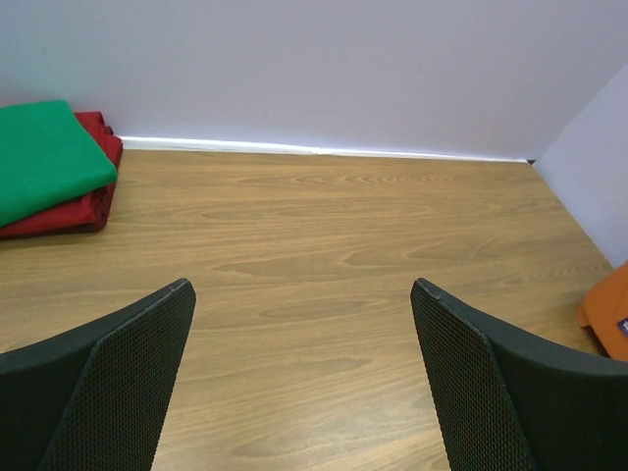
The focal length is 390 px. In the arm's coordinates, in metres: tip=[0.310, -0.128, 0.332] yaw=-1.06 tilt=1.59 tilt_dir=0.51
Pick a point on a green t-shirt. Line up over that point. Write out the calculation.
Green t-shirt: pixel (53, 162)
Spot straight below the gripper: (229, 458)
Gap right in the image ≈ -0.257 m
Gap up in the image ≈ 0.285 m
Image right, in the arm's axes = (cos(yaw), sin(yaw)) = (cos(-1.06), sin(-1.06)) = (0.489, -0.872)
Image up, in the arm's axes = (-sin(yaw), cos(yaw)) = (0.872, 0.489)
Move = gap right × image right + gap up × image up = -0.257 × (0.489, -0.872) + 0.285 × (0.872, 0.489) = (0.123, 0.363) m
New position = tip + move = (0.310, -0.128) + (0.123, 0.363) = (0.433, 0.235) m
Length of the move = √(0.123² + 0.363²) = 0.383 m
Already lined up (within 0.02 m)? 0.383 ≥ 0.02, so no
